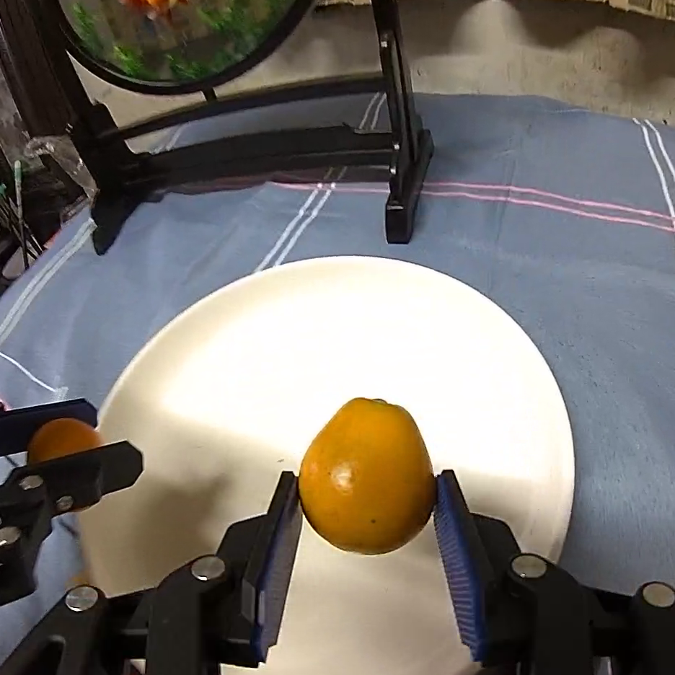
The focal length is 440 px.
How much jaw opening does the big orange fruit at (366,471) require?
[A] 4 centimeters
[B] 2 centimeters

A

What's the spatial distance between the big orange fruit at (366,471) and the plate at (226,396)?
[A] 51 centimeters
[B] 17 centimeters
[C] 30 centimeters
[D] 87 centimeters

B

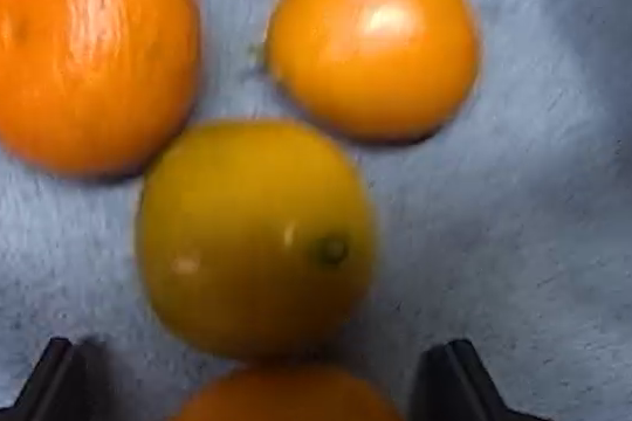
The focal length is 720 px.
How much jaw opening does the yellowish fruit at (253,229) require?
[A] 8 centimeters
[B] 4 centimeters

B

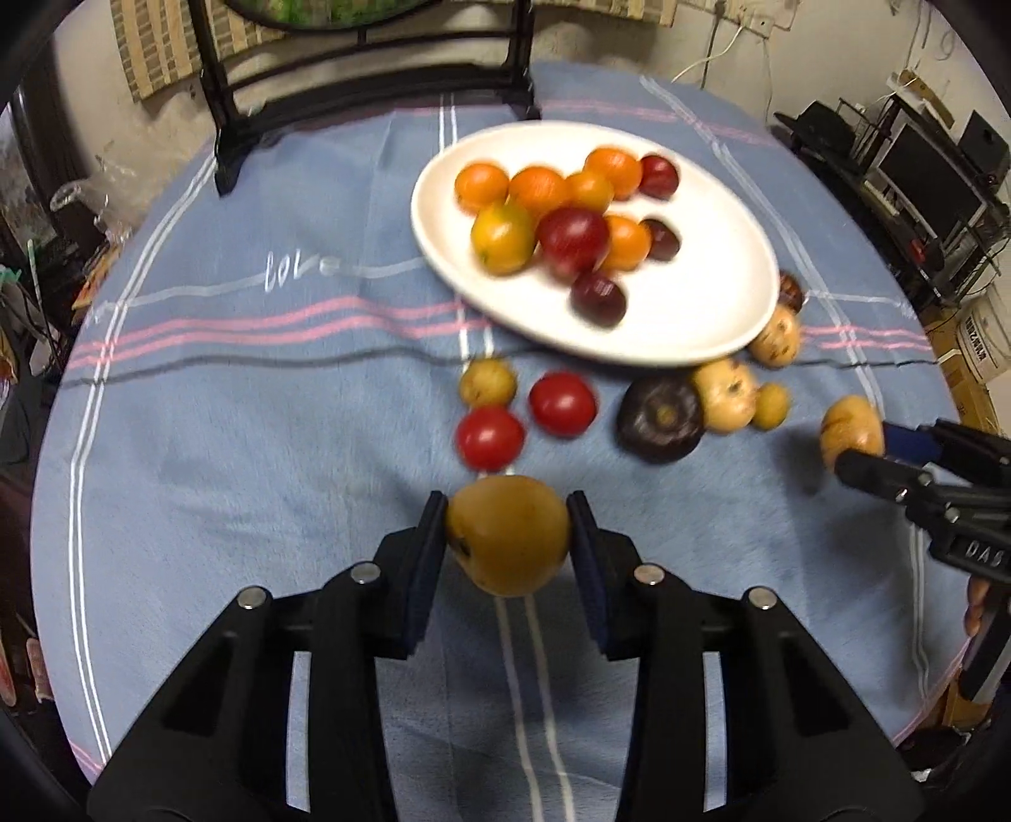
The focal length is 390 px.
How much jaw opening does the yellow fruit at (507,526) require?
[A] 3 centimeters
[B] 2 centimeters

A

